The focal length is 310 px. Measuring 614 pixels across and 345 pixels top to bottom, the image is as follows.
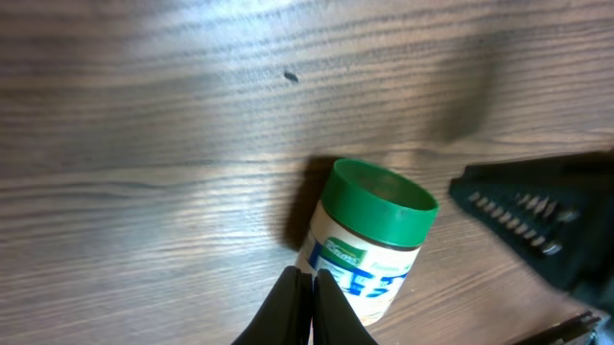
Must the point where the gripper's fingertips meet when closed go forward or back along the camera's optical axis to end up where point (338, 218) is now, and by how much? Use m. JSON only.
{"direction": "forward", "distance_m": 0.072}

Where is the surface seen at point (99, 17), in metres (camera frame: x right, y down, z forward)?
(-0.088, -0.066, 0.130)

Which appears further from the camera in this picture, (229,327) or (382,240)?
(229,327)

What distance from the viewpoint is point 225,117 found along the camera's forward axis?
167 millimetres

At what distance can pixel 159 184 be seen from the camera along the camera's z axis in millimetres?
169

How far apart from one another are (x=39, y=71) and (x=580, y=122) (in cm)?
41.1

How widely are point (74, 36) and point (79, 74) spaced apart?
1.5 cm

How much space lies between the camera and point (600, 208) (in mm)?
145

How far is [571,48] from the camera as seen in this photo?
247 mm

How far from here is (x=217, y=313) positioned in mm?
226

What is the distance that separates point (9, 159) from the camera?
0.139m

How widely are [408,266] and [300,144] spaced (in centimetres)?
9.6

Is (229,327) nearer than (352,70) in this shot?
No

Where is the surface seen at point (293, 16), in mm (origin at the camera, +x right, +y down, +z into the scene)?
(-8, -80, 158)

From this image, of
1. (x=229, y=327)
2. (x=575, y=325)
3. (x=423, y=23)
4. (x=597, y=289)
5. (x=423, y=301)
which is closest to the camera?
(x=597, y=289)

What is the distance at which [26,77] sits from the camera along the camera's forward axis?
0.129m

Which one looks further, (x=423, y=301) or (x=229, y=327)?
(x=423, y=301)

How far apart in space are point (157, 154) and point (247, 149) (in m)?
0.047

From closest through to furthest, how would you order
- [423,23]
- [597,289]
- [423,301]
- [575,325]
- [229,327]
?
[597,289] < [423,23] < [229,327] < [423,301] < [575,325]

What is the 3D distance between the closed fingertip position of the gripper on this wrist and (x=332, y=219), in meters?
0.076

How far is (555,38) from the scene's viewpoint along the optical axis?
23.6 centimetres

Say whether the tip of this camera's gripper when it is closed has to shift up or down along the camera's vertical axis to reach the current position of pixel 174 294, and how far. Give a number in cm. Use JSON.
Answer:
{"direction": "down", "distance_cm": 4.6}

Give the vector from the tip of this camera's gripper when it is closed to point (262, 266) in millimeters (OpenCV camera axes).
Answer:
(-32, 33, 128)

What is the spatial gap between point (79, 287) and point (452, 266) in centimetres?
31.7

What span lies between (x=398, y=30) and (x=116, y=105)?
15.8 cm

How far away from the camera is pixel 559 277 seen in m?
0.163

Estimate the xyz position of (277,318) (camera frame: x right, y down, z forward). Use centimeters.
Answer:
(-0.6, 2.9, 6.3)
